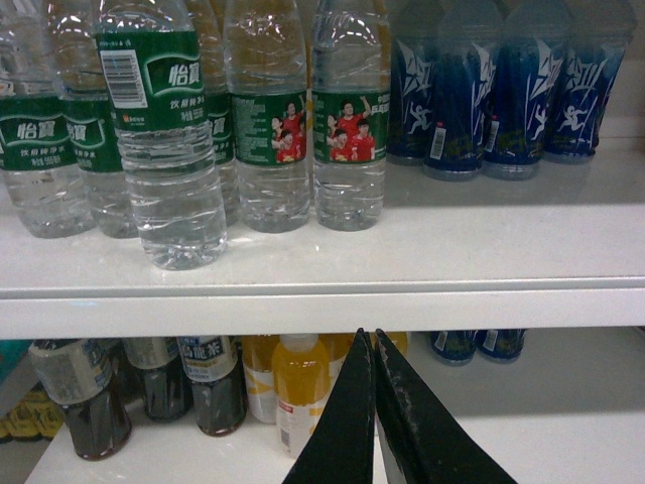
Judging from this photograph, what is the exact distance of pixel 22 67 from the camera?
0.290 metres

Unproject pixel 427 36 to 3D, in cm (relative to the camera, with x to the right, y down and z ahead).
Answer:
(11.0, -24.0, 44.4)

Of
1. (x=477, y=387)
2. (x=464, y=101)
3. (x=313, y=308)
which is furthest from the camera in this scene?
(x=477, y=387)

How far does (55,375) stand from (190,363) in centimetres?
13.3

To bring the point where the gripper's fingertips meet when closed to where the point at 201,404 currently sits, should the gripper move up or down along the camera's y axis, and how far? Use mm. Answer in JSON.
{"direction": "down", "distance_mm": 163}

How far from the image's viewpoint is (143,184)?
0.876 feet

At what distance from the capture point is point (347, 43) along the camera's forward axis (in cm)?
28.8

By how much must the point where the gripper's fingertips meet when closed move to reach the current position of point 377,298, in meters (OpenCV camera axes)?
(0.025, 0.011, 0.183)

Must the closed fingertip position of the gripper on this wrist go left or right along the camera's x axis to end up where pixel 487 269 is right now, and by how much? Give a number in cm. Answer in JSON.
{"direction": "right", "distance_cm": 11.1}

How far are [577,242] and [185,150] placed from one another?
321 mm

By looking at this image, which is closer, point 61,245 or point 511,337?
point 61,245

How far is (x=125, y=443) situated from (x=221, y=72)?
45.9cm

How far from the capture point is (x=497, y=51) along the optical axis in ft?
1.372

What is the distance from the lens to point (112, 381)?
1.529ft

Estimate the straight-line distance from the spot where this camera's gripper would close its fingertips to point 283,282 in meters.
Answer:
0.192

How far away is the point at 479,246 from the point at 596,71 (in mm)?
311

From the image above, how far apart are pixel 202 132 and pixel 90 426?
0.384 meters

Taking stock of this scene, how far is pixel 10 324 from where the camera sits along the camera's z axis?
0.916 ft

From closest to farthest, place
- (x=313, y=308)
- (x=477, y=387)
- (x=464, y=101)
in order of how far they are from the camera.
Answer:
(x=313, y=308) < (x=464, y=101) < (x=477, y=387)

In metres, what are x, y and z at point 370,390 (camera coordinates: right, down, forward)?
(0.008, 0.027, 0.076)

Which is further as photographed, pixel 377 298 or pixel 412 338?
pixel 412 338

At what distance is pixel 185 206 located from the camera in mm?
279

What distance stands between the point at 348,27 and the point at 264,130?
9.5cm

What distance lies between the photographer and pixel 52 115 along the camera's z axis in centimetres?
31.0

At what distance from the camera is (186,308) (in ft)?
0.920

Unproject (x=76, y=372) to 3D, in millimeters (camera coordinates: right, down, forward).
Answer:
(-266, 127, 417)

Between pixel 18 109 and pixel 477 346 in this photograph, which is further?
pixel 477 346
